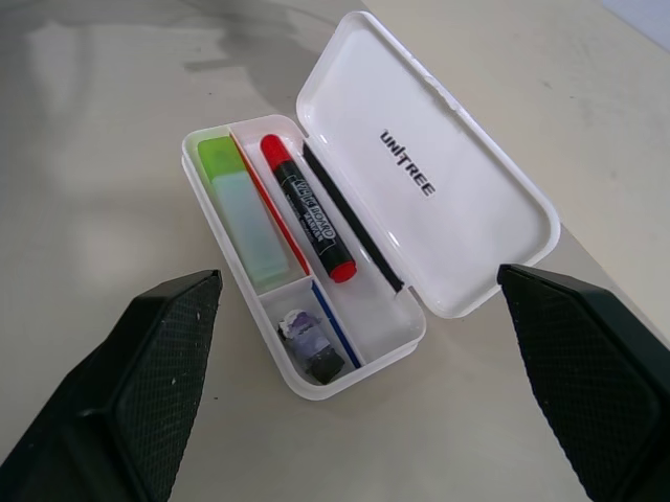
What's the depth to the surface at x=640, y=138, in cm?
42.6 cm or so.
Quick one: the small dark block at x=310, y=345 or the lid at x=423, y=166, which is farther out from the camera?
The lid, I'd say.
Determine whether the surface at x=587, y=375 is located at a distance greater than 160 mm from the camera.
no
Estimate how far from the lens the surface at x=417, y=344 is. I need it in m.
0.238 m, roughly.
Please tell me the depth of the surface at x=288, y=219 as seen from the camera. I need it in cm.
28.1 cm from the camera.
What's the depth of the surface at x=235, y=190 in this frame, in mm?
273 mm, roughly.
